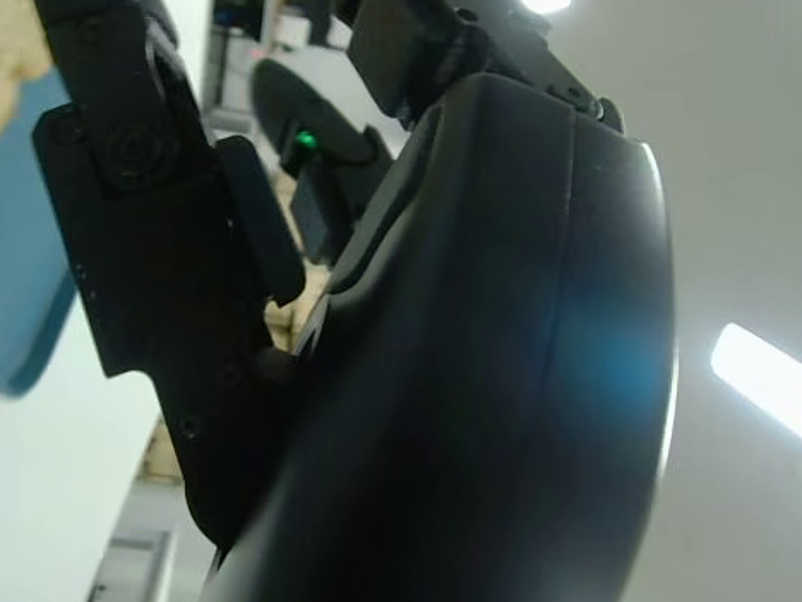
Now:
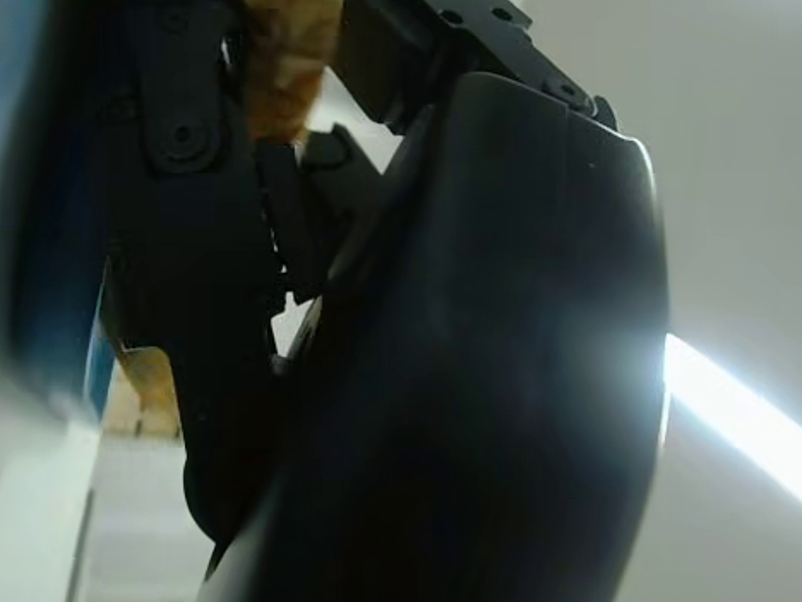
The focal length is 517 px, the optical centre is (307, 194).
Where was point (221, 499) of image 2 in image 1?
on the gripper
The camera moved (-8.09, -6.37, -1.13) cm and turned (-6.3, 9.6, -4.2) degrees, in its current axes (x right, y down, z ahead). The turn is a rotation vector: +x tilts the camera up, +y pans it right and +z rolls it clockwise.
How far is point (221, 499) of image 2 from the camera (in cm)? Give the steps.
In image 1: it moves with the camera, so can't triangulate
Depth by eye: about 6.9 cm
